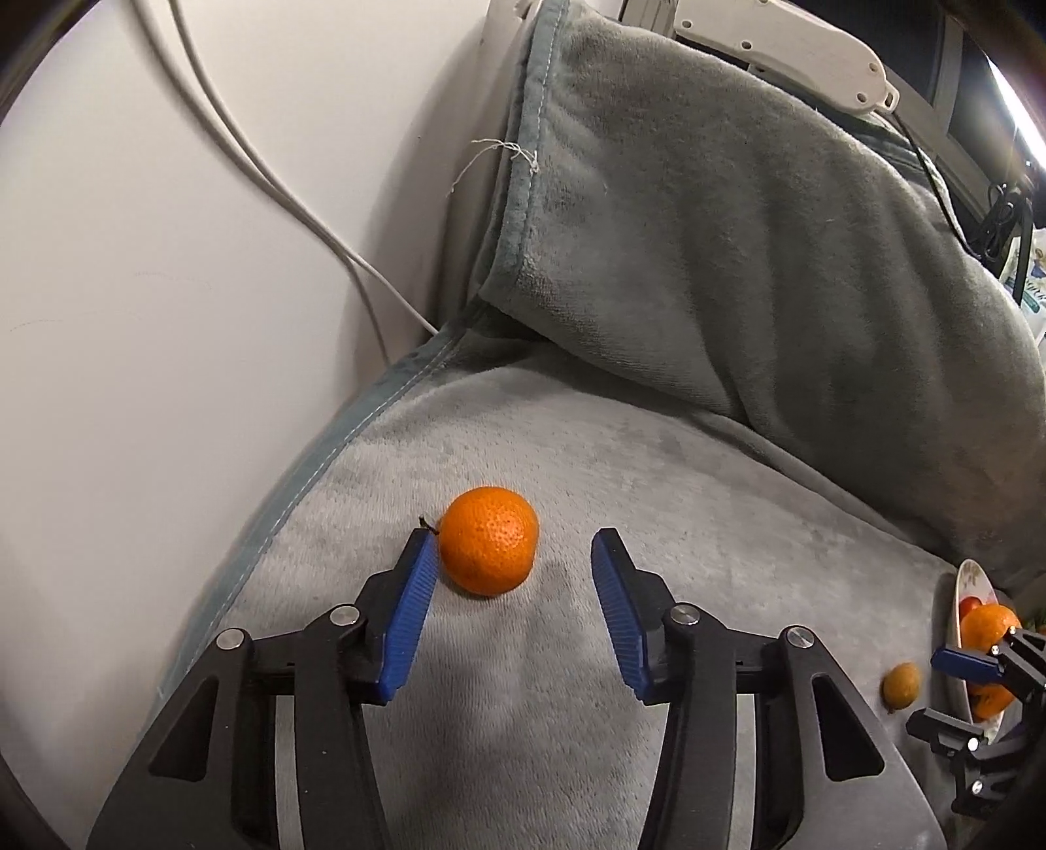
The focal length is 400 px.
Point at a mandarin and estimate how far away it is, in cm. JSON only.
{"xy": [489, 541], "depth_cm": 12.0}
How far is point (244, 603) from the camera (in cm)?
10.7
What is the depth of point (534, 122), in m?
0.122
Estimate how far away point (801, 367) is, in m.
0.177
